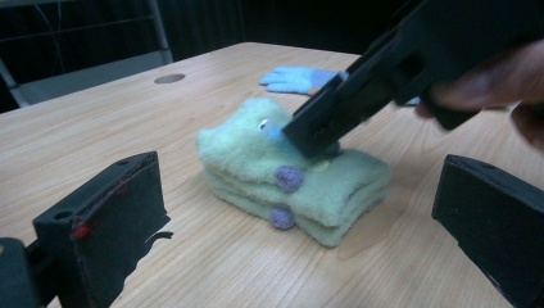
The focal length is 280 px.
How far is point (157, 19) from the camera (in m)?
1.61
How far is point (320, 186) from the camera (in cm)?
15.5
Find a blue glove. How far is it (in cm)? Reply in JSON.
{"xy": [291, 80], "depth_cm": 37.1}
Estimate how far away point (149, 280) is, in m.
0.15
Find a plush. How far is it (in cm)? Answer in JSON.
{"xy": [312, 194], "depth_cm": 15.4}
